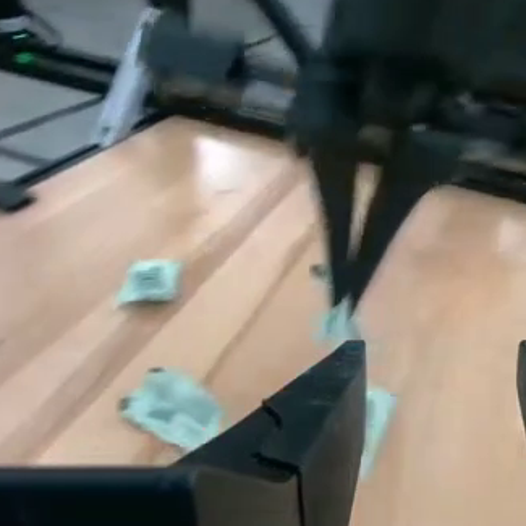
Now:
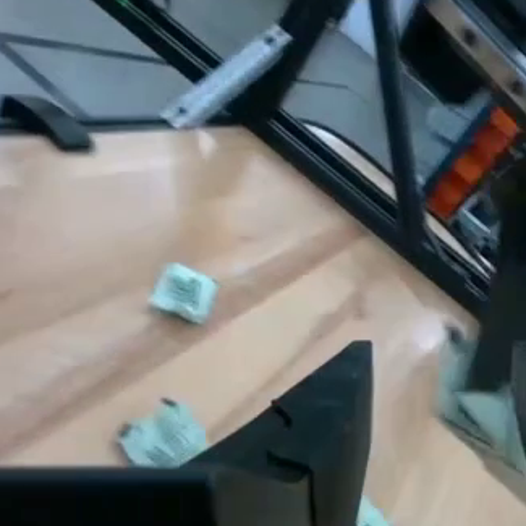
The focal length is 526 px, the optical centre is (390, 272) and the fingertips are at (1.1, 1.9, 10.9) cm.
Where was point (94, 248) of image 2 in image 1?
[62, 277]
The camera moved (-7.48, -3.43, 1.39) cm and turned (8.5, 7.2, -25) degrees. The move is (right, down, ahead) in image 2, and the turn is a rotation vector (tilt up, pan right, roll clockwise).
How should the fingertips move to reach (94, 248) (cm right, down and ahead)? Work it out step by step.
Same point in image 1: (62, 277)
Lens distortion: small
With the camera's turn undone = (62, 277) rotated by (-8.5, -7.2, 25) degrees = (-18, 191)
Shift in x = -18 - 94 = -112 px
Pixels from centre = -18 - 390 = -408 px
Depth = (focal length * move right - pixels from centre * move ahead) / shift = (526 * (-7.48) - (-408) * 1.39) / (-112) = (-3934.48 - (-567.12)) / (-112) = -3367.36 / (-112) = 30.1 cm
Right of the camera = (x - centre x) * depth / focal length = (94 - 390) * 30.1 / 526 = -16.9 cm
Down from the camera = (y - centre y) * depth / focal length = (248 - 272) * 30.1 / 526 = -1.4 cm
Offset = (right, down, depth) - fingertips = (-16.9, -1.4, 30.1) - (1.1, 1.9, 10.9) = (-18.0, -3.3, 19.2) cm
Between the fingers? no
